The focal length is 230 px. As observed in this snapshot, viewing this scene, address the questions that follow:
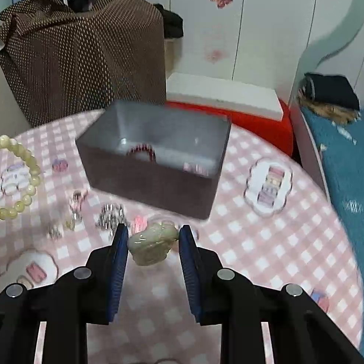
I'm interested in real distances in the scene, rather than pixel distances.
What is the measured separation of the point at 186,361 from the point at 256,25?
1357 mm

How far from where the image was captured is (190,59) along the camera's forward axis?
1.215m

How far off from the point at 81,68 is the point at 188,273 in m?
0.662

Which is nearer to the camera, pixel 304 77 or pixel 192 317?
pixel 192 317

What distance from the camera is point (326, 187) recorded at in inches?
27.56

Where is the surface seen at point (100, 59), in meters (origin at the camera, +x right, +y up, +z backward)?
(-0.224, 0.349, -0.555)

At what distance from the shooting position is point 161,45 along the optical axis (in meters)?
0.853

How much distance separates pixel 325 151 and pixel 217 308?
946 millimetres

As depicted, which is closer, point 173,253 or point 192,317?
point 192,317

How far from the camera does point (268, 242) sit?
22.0cm

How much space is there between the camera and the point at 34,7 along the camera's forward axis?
23.40 inches

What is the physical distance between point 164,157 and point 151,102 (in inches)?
28.80

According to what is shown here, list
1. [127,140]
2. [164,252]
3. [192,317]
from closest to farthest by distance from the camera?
1. [164,252]
2. [192,317]
3. [127,140]

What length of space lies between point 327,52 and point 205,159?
1247 millimetres

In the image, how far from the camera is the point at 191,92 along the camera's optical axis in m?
1.095

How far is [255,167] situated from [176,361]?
0.241 meters

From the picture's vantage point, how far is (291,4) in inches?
32.75

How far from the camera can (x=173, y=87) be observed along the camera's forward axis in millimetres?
1131

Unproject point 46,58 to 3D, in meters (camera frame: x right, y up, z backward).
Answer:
(-0.436, 0.414, -0.577)

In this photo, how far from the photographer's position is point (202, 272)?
86 mm

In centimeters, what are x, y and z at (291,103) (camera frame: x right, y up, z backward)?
(67.6, 46.0, -121.1)

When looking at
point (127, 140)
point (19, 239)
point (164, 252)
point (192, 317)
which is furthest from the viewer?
point (127, 140)

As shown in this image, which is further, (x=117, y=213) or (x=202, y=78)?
(x=202, y=78)
